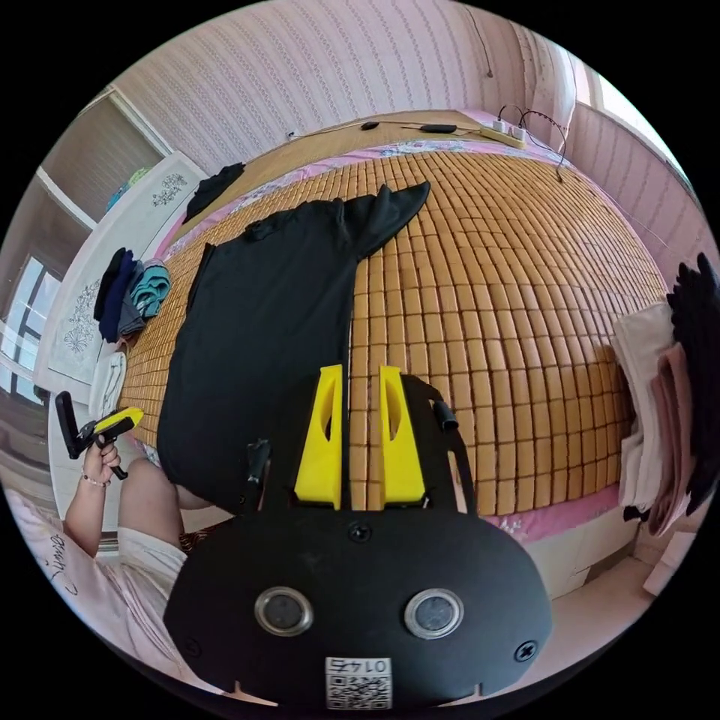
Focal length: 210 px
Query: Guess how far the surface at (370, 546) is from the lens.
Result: Around 40 mm.
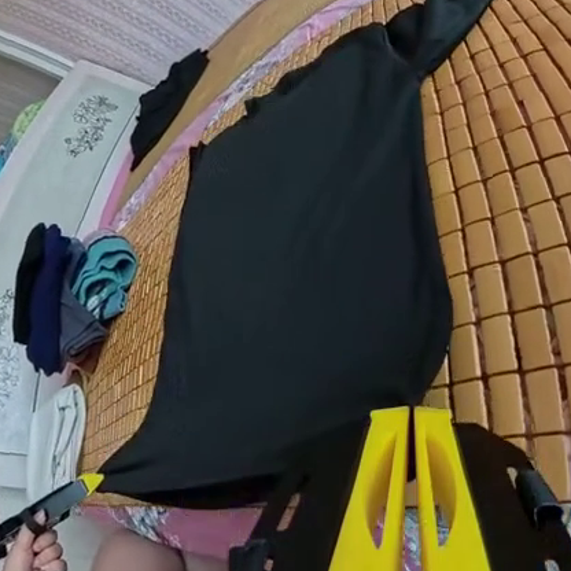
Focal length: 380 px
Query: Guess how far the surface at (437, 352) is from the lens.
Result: Around 252 mm.
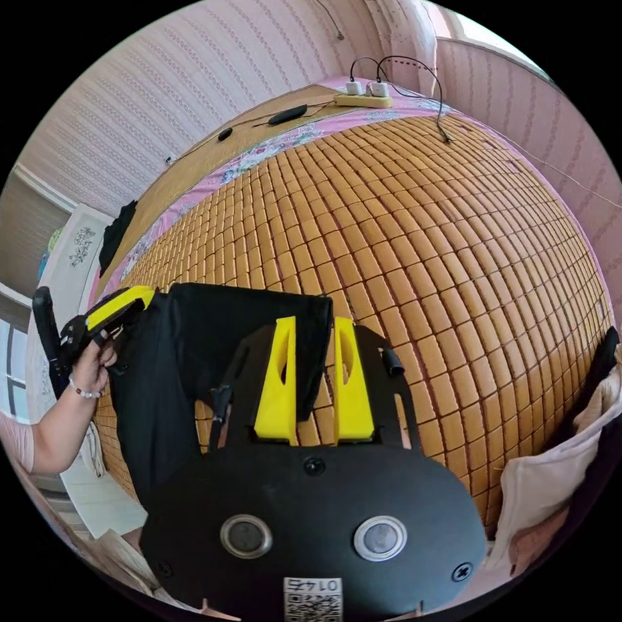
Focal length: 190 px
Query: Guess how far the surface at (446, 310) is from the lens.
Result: Around 174 mm.
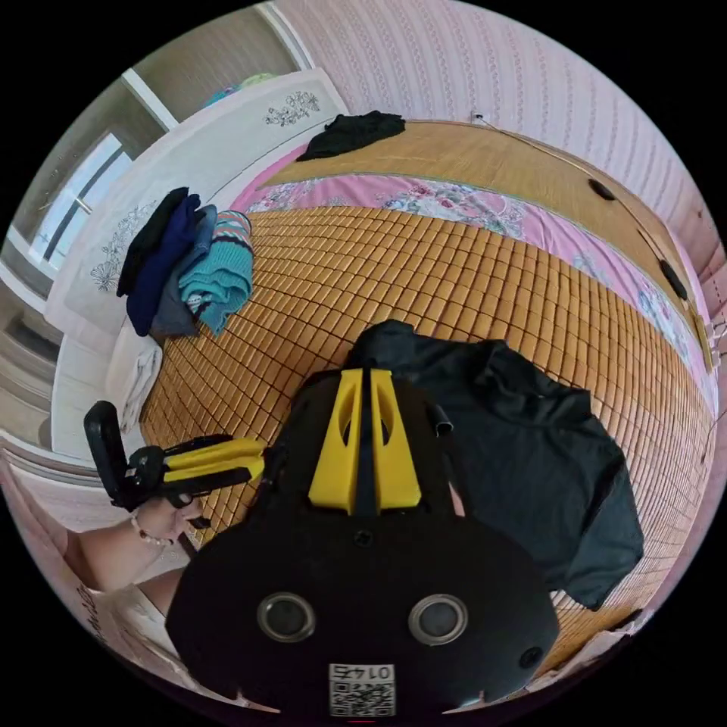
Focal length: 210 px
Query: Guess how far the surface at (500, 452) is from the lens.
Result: Around 216 mm.
